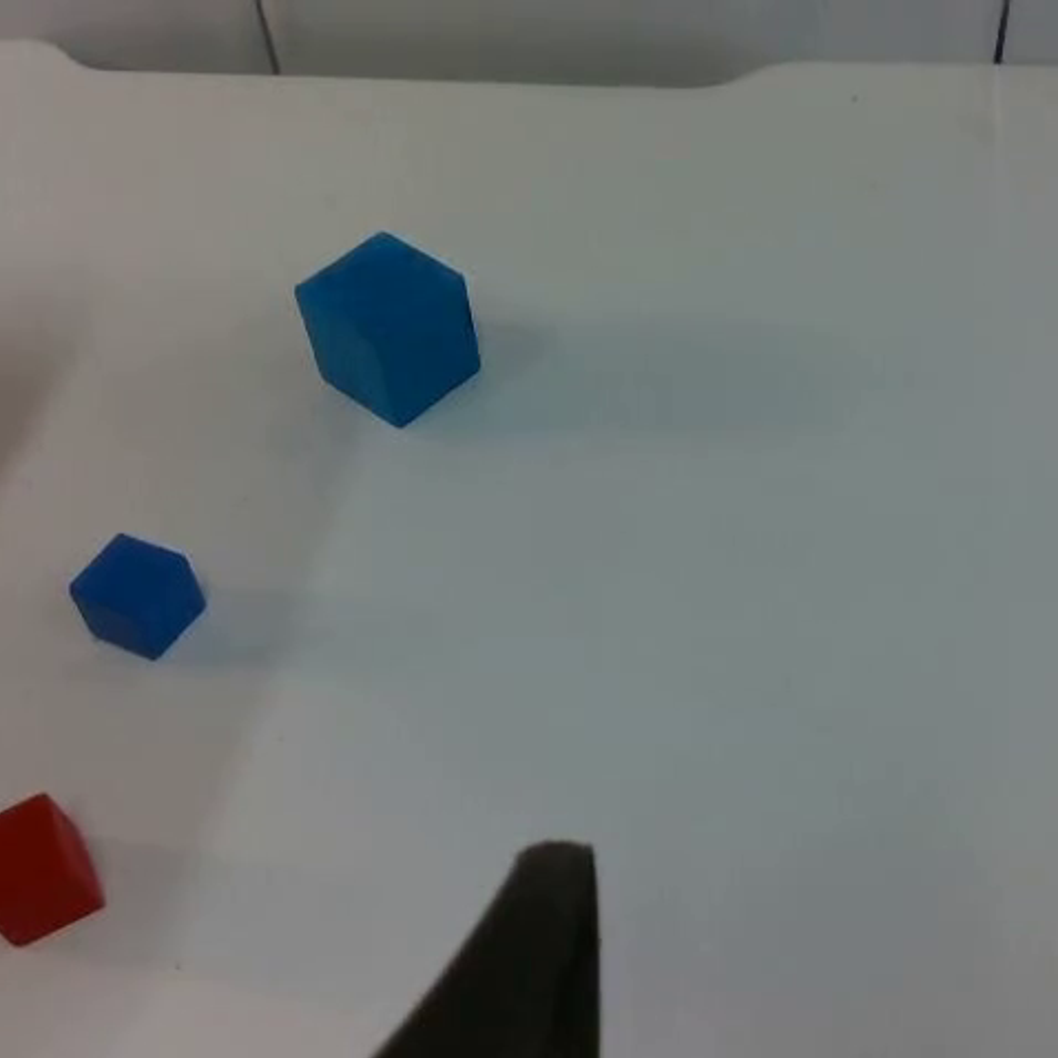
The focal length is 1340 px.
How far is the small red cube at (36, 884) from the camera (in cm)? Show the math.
Actual size ≈ 4.0 cm
Endpoints: (2, 813), (58, 931)
Size in pixels = sqrt((58 - 2)^2 + (931 - 813)^2) = 131 px
Distance from the camera = focal length * actual size / size in pixels = 1340 * 4.0 / 131 = 40.9 cm
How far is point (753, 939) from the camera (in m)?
0.409
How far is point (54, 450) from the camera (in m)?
0.557
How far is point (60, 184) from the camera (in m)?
0.677
